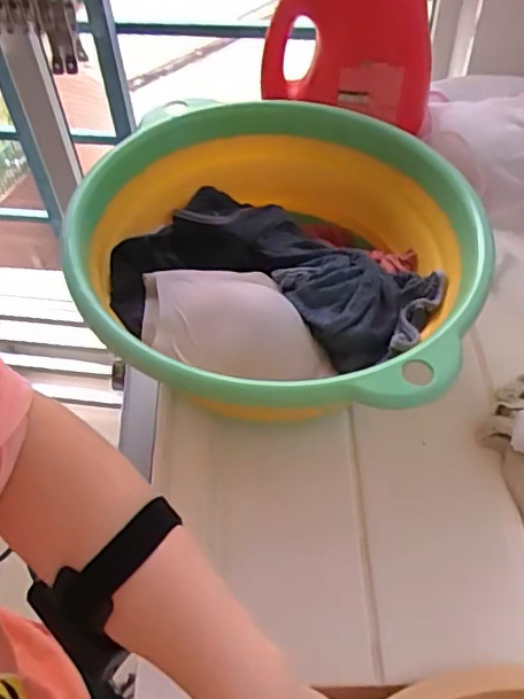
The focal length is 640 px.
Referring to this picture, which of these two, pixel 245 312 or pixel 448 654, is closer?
pixel 448 654

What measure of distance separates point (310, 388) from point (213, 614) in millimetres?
166

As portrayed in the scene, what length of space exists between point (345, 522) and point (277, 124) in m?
0.405

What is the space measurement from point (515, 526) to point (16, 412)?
16.05 inches

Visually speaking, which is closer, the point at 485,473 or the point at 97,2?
the point at 485,473

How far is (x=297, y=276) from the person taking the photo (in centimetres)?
58.6

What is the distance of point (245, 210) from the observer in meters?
0.697

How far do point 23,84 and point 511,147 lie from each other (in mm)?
980

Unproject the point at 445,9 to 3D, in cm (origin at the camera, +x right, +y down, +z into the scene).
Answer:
(31.1, -58.0, 112.4)

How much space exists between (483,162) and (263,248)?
0.307 m

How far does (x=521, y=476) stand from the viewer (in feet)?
1.801

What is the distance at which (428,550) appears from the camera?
0.531 m

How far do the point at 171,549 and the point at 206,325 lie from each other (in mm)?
225

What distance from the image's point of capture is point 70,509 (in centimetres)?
36.0

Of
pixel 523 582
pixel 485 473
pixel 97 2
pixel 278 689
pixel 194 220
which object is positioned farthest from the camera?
pixel 97 2

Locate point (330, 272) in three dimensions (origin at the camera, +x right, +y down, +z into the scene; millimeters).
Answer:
(60, -68, 579)

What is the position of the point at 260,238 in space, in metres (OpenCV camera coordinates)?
(-0.002, -0.113, 0.657)

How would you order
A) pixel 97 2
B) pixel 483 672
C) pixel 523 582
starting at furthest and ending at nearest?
pixel 97 2
pixel 523 582
pixel 483 672

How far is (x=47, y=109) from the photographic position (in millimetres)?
1325

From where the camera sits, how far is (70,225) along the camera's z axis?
53.1cm

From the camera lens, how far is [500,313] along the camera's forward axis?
2.346ft

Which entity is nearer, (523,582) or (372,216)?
(523,582)

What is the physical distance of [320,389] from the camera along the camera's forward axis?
450 millimetres
